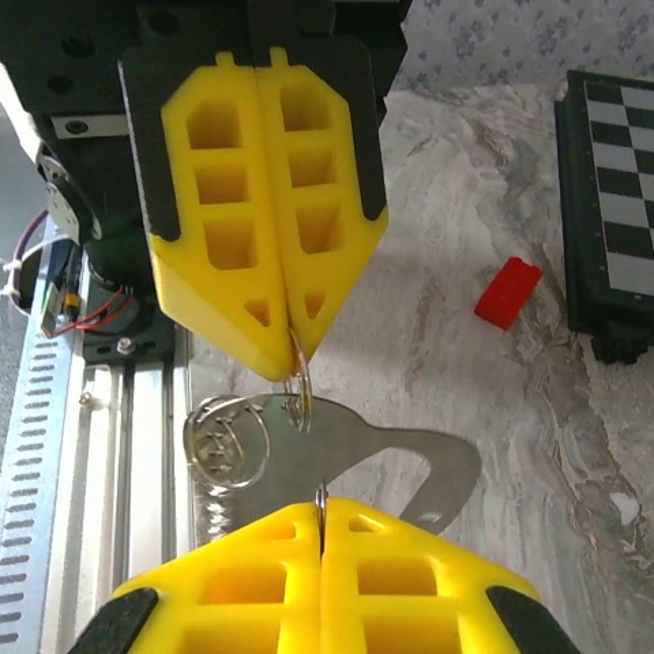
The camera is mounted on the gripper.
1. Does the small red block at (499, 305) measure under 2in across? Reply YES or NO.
YES
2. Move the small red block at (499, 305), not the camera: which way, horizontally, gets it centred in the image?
left
